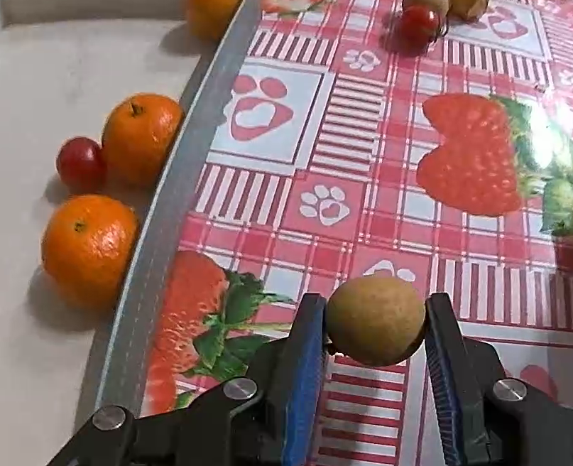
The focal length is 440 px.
Checking: how far is the point at [42, 59] from my camera right now? Roughly is fine. -> I'd estimate 0.23 m.
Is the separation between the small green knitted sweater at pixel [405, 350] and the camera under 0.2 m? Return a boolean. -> I don't see the small green knitted sweater anywhere in the frame.
Locate a small round brown fruit with one point. -> [376, 320]
Locate an orange and estimate the distance from the camera (m). -> [90, 250], 0.13 m
Where in the image can you see the red checked tablecloth? -> [515, 78]
